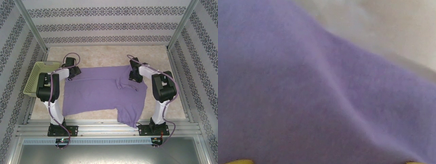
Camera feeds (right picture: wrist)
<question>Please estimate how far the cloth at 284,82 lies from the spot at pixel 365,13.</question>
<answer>4.4 centimeters.</answer>
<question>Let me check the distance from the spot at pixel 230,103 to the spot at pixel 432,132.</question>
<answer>8.1 centimeters.</answer>
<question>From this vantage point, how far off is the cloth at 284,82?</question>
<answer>9.6 centimeters.</answer>
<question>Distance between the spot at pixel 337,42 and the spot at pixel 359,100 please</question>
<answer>2.5 centimeters.</answer>
